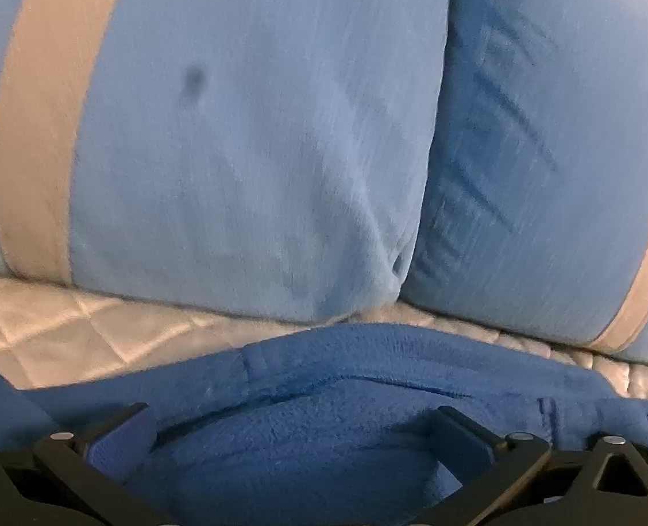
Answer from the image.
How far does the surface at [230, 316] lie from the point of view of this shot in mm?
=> About 207 millimetres
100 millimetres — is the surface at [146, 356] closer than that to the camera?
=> No
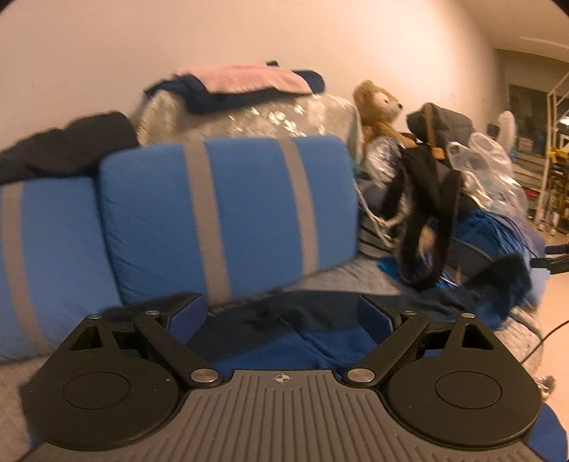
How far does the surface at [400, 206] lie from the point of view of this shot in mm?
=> About 612 millimetres
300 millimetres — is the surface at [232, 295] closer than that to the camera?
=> No
